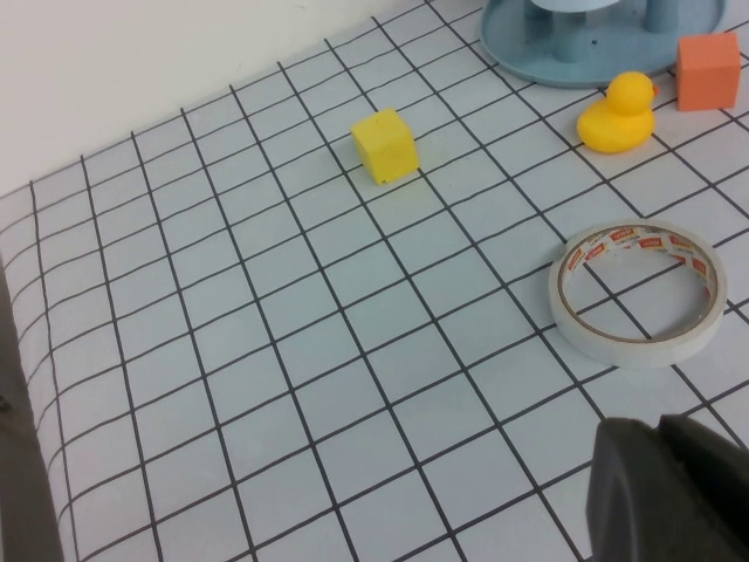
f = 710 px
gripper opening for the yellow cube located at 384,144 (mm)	40
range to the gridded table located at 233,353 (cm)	45.1
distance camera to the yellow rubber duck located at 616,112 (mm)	465
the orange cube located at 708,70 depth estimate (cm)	46.4
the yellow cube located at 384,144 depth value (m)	0.487
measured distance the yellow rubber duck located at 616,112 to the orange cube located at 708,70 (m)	0.065
